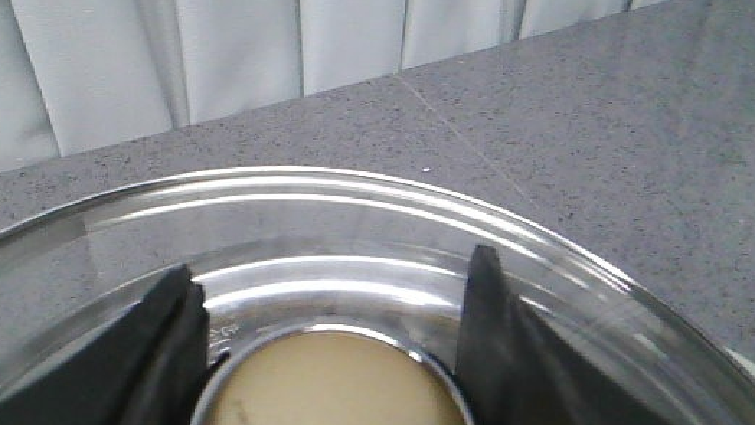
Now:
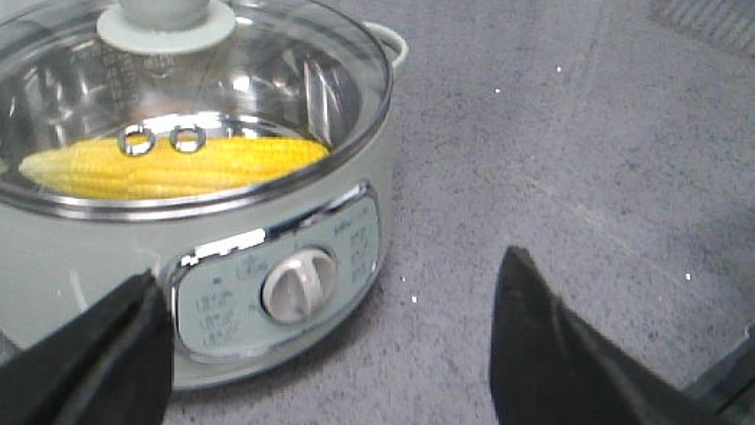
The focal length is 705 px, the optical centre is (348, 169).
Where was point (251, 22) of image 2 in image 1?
hidden
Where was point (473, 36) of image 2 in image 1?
[752, 198]
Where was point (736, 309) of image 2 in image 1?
out of view
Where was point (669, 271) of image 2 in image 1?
out of view
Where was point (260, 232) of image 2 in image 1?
out of view
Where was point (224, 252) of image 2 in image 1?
out of view
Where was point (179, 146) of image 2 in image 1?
out of view
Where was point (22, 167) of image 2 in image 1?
out of view
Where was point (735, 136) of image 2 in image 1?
out of view
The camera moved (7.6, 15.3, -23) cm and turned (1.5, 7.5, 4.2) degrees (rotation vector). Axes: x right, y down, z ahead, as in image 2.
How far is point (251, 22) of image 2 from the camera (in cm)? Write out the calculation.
Same point in image 1: hidden, so can't triangulate
Depth by eye ≈ 45.8 cm
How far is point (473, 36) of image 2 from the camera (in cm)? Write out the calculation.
Same point in image 1: (752, 198)
Lens distortion: small
Without the rotation = (752, 198) rotated by (-1.5, -7.5, -4.2) degrees = (639, 190)
Disparity in x = 639 − 473 = 166 px
Pixels from centre = 639 − 348 = 291 px
Depth = (focal length × move right − pixels from centre × move ahead) ÷ disparity = (705 × 7.6 − 291 × (-23)) ÷ 166 = (5358 − (-6693)) ÷ 166 = 12051 ÷ 166 = 72.6 cm
